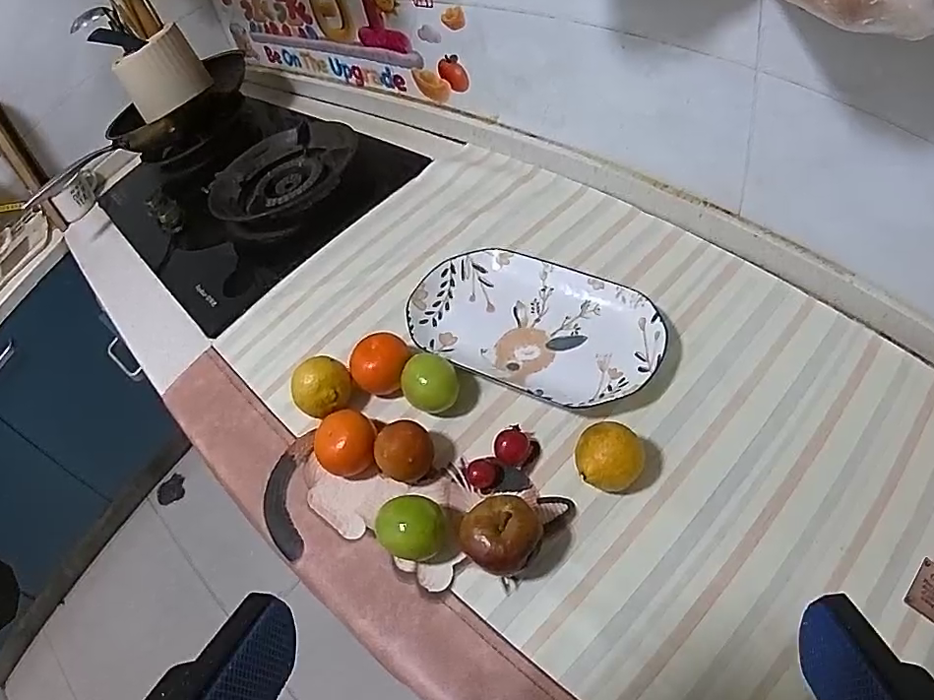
Does the yellow lemon-like fruit at (x=608, y=455) lie within pixel columns width / 2 to width?
[A] yes
[B] no
A
Rotate the picture so its right edge becomes the top. Is the yellow lemon-like fruit at (x=608, y=455) now above or below the orange at (x=379, y=357)?
[A] above
[B] below
A
If the photo is rotated 90 degrees clockwise, which ends up farther right: the orange at (x=379, y=357) or the green apple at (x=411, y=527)?
[A] the orange
[B] the green apple
A
Trimming the image from the bottom edge upward, which of the green apple or the orange at (x=379, y=357) stays visible longer?
[A] the orange
[B] the green apple
A
